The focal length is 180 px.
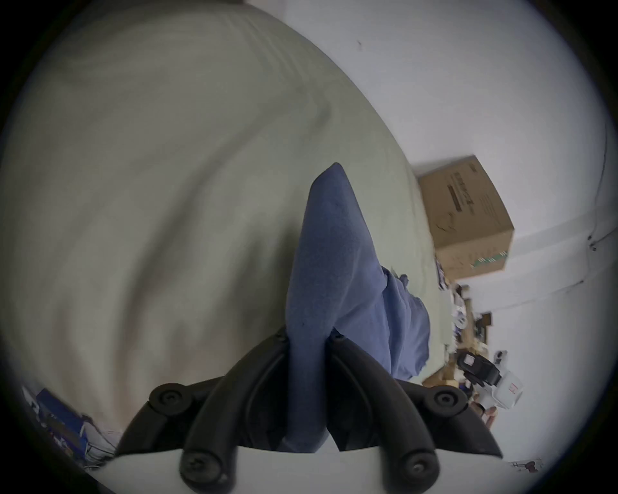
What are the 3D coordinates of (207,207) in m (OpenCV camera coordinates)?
(-0.067, -0.026, 0.105)

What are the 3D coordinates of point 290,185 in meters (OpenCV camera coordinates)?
(-0.018, -0.059, 0.165)

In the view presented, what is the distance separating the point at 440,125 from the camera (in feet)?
2.393

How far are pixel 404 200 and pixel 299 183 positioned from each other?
464 millimetres

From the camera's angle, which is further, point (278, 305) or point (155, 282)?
point (278, 305)

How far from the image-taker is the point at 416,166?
40.89 inches

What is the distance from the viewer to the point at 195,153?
103 mm

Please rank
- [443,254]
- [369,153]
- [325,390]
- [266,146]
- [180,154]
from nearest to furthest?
[325,390], [180,154], [266,146], [369,153], [443,254]

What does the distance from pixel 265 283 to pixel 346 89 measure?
0.688m

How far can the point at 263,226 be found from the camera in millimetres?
135

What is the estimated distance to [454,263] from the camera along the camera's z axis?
89.4cm

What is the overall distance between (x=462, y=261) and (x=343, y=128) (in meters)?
1.065

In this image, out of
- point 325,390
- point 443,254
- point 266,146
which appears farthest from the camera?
point 443,254

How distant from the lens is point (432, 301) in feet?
1.848

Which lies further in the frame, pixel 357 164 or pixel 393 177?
pixel 393 177

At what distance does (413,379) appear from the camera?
32.4 centimetres

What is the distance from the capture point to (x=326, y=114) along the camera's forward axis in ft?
0.894

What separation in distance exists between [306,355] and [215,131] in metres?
0.170

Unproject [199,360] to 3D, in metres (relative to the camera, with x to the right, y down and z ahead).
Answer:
(-0.064, 0.066, 0.080)

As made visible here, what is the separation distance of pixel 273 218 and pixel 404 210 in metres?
0.451

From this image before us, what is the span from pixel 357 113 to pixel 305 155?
1.322 ft

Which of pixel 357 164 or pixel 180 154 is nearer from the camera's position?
pixel 180 154

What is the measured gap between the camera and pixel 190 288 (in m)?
0.089
